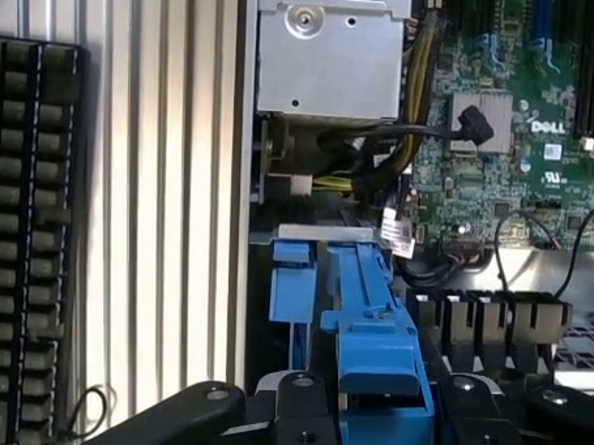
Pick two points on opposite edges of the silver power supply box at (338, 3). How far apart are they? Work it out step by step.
Real size ≈ 6.6 cm
Edges: (258, 0), (411, 6)
Size in pixels = √((411 − 258)² + (6 − 0)²) = 153 px
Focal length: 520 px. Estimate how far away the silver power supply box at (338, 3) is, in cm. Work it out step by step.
Depth = focal length × real size ÷ size in pixels = 520 × 6.6 ÷ 153 = 22.4 cm
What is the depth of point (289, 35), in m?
0.221
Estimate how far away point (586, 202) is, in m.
0.396
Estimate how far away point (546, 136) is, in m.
0.387
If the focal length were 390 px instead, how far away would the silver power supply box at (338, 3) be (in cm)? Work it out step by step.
Depth = focal length × real size ÷ size in pixels = 390 × 6.6 ÷ 153 = 16.8 cm
